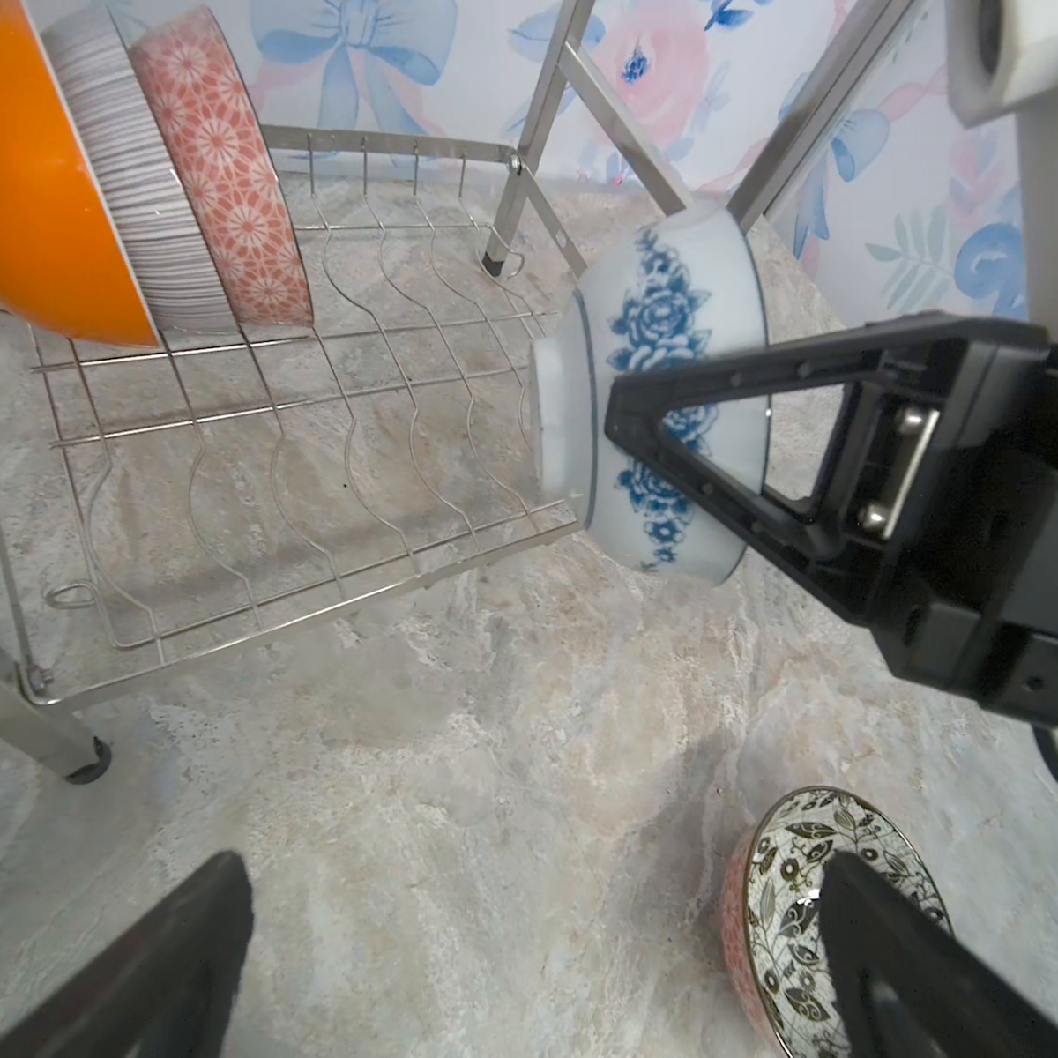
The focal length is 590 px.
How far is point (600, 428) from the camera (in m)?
0.171
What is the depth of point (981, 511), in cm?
11.8
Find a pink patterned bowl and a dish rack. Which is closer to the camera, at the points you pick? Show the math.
Pink patterned bowl: pixel (182, 56), depth ≈ 21.3 cm
Dish rack: pixel (282, 475), depth ≈ 31.8 cm
Depths: 21.3 < 31.8
Closer: pink patterned bowl
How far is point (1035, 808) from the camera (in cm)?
41.7
